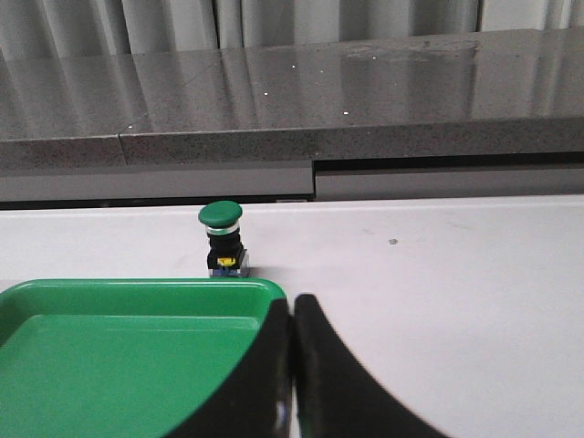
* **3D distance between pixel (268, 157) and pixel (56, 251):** 258 mm
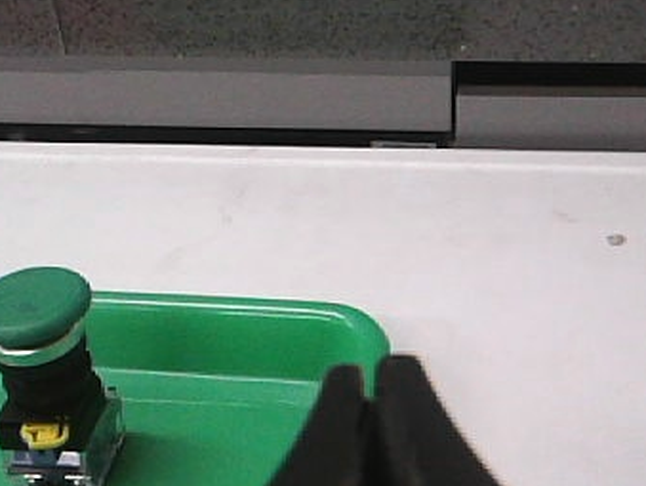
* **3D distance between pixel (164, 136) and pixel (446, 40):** 191 mm
